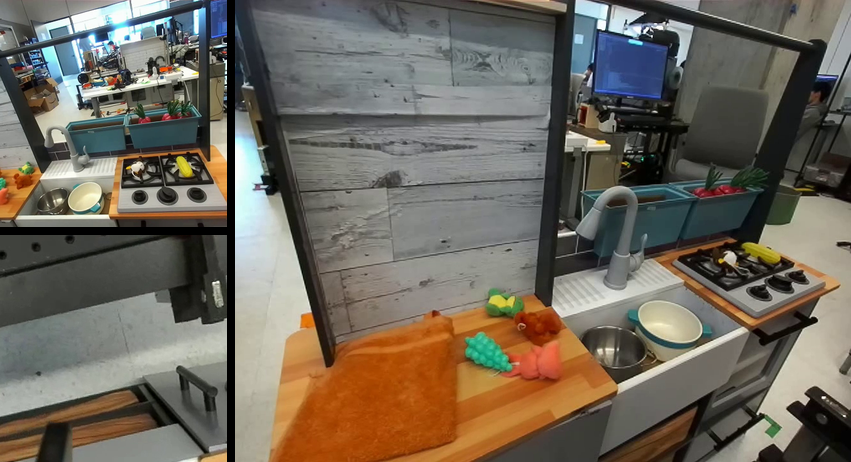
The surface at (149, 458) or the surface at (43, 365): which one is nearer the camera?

The surface at (149, 458).

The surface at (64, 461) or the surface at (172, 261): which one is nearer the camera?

The surface at (64, 461).

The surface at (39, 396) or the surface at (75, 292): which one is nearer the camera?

The surface at (75, 292).

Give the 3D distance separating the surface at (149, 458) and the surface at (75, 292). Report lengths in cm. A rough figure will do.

32 cm.

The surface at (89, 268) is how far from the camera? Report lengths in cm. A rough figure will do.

39 cm.

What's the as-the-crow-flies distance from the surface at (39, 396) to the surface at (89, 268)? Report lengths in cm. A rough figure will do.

79 cm.

